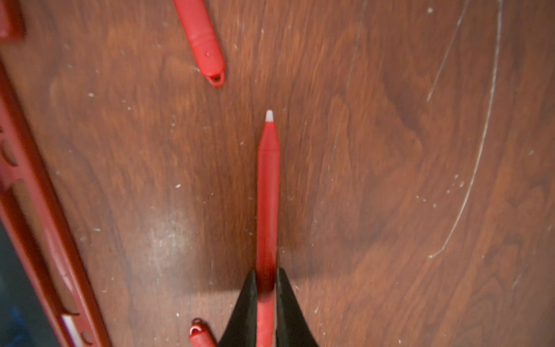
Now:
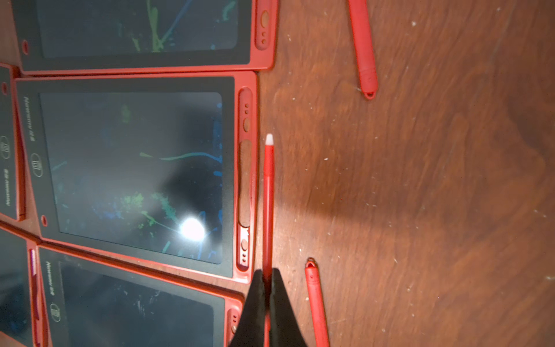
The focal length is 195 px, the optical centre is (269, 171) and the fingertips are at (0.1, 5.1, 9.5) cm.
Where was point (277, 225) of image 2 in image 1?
[132, 295]
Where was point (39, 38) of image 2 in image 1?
out of view
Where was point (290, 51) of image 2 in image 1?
[51, 2]
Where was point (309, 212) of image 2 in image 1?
[176, 265]
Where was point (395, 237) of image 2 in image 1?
[292, 262]
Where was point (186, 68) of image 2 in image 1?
out of view
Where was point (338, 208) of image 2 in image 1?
[214, 249]
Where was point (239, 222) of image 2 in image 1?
[64, 309]
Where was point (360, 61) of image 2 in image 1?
[186, 21]
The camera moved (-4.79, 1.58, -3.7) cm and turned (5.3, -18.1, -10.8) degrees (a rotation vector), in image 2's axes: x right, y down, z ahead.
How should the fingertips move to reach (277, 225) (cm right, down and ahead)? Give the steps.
Match in image 1: (132, 295)
Lens distortion: small
Corrected for the turn = (132, 295) rotated by (-5.3, 18.1, 10.8) degrees = (186, 278)
Disparity in x = 186 - 277 = -91 px
Pixels from centre = 186 - 269 = -83 px
Depth = (focal length · move right - pixels from centre · move ahead) / disparity = (195 · (-4.79) - (-83) · (-3.7)) / (-91) = (-934.05 - 307.1) / (-91) = -1241.15 / (-91) = 13.6 cm
Right of the camera ≈ 0.6 cm
Down from the camera ≈ 3.5 cm
Offset = (right, down, depth) - fingertips = (0.6, 3.5, 13.6) - (0.1, 5.1, 9.5) = (0.5, -1.6, 4.1) cm
Between the fingers? no
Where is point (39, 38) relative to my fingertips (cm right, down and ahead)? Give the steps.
Match in image 1: out of view, so can't triangulate
Estimated depth ≈ 15.4 cm
Right of the camera ≈ -18.3 cm
Down from the camera ≈ -9.8 cm
Offset = (right, down, depth) - fingertips = (-18.3, -9.8, 15.4) - (0.1, 5.1, 9.5) = (-18.4, -14.9, 5.9) cm
Between the fingers? no
